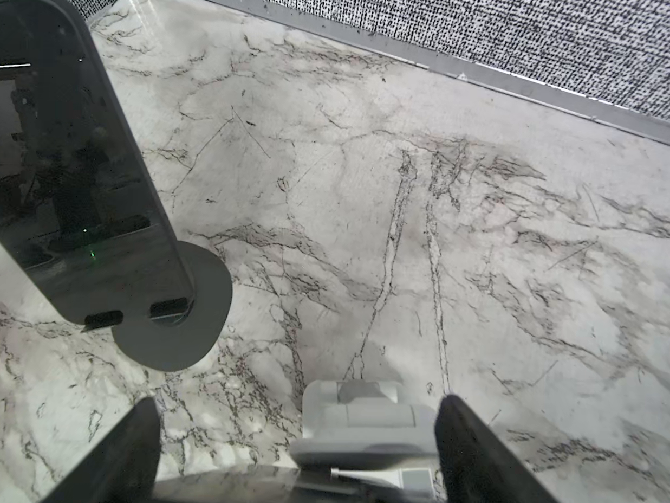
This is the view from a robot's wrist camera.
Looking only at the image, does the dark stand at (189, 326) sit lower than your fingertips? No.
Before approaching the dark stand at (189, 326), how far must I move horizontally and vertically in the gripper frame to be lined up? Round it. Move 7 centimetres left and 9 centimetres down.
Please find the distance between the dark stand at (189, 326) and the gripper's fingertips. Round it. That's about 17 centimetres.
